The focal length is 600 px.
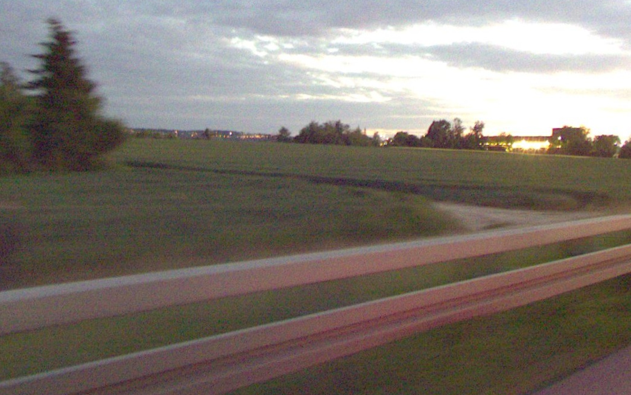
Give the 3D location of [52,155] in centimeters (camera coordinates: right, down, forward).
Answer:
(-1552, -236, 3435)

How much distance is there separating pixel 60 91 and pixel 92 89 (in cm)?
212

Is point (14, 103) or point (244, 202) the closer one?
point (244, 202)

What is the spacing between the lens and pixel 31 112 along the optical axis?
113 ft

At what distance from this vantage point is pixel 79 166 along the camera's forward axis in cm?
3673

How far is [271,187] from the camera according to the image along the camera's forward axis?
2661 centimetres

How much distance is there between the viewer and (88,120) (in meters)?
35.8

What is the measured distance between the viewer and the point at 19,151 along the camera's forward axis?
33.0m

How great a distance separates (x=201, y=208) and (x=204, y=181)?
11.7m

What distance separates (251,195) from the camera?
21035 mm

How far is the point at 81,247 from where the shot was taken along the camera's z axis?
11795mm

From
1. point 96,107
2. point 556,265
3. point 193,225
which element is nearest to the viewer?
point 556,265

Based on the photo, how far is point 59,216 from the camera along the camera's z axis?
45.2ft

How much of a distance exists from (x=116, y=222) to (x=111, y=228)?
60cm

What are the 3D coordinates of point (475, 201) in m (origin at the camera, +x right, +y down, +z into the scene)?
(7.58, 0.15, 29.13)

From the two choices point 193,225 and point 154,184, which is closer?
point 193,225

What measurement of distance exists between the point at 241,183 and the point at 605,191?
17702 mm

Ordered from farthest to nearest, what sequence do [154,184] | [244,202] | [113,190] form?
[154,184]
[113,190]
[244,202]

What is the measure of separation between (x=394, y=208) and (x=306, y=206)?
2.83m

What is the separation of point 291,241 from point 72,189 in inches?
453

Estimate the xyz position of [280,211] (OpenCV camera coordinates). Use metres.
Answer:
(-1.01, 0.35, 16.78)

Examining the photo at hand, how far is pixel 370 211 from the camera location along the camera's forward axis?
17678mm

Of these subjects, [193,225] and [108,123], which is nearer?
[193,225]
